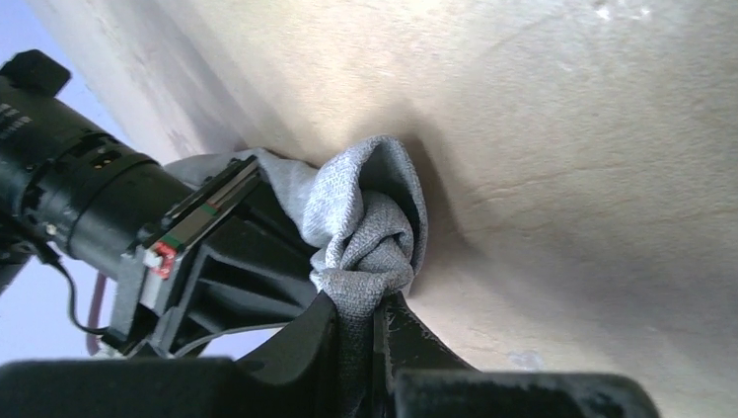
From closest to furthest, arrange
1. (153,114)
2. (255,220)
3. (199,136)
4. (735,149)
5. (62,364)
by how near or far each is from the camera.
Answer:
(62,364)
(735,149)
(255,220)
(199,136)
(153,114)

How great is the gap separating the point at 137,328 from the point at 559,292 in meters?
0.192

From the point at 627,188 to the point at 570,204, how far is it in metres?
0.015

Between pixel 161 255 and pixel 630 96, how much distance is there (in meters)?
0.160

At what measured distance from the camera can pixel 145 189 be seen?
0.650ft

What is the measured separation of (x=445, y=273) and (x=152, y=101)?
333 millimetres

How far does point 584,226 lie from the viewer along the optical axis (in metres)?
0.099

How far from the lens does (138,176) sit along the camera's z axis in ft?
0.658

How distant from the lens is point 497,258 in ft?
0.428

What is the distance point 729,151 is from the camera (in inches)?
2.68

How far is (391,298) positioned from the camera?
0.119m

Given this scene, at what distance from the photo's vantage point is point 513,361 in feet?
0.510

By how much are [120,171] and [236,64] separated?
72 mm

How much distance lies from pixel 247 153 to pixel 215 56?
0.164 feet

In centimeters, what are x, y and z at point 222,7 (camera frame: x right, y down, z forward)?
(-6.2, -8.5, 18.2)

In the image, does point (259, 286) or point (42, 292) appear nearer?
point (259, 286)

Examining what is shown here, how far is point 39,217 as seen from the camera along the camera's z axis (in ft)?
0.627

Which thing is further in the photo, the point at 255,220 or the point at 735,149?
the point at 255,220

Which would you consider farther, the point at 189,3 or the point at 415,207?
the point at 189,3

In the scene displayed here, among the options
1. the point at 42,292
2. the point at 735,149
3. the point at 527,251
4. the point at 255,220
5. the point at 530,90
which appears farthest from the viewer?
the point at 42,292

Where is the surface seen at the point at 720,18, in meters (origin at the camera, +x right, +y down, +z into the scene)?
(0.052, -0.028, 0.060)

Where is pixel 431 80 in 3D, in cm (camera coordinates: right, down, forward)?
(1.7, -3.4, 11.2)

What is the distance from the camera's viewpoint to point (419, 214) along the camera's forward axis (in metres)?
0.133
